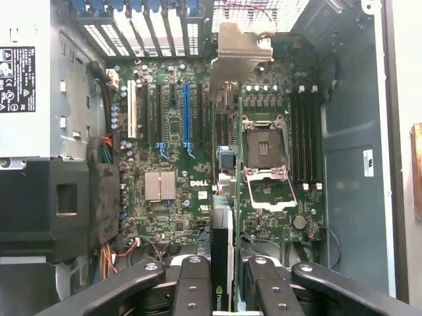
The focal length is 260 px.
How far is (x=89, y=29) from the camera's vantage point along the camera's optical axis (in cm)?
31.1

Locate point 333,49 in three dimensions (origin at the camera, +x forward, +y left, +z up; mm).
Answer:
(355, -169, 154)

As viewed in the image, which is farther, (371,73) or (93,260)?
(93,260)

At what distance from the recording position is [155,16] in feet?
0.965

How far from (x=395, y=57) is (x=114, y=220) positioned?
0.372m

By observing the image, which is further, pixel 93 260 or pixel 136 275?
pixel 93 260

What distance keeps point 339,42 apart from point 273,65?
0.098 m

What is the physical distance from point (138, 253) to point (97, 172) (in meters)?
0.155

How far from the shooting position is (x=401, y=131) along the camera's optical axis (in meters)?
0.252

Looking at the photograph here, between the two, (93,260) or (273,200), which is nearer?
(93,260)

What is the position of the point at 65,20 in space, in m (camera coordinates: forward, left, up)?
(0.281, 0.159, 0.154)

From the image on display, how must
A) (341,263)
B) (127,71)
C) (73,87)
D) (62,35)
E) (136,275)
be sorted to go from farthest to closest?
(127,71) > (341,263) > (73,87) > (62,35) > (136,275)

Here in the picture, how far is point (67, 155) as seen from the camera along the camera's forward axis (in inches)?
10.96

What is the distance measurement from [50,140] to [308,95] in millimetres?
351

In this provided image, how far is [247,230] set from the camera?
1.285 feet

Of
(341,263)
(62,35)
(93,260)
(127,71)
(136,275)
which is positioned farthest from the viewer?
(127,71)

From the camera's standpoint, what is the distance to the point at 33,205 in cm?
24.1

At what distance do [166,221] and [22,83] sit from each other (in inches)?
9.73

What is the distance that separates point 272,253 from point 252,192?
102 mm

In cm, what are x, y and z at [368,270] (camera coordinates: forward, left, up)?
(28.6, -17.6, -12.3)

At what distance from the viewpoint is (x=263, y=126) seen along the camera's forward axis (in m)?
0.398

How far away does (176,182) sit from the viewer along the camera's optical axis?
15.43 inches

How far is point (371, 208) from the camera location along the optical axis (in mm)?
282
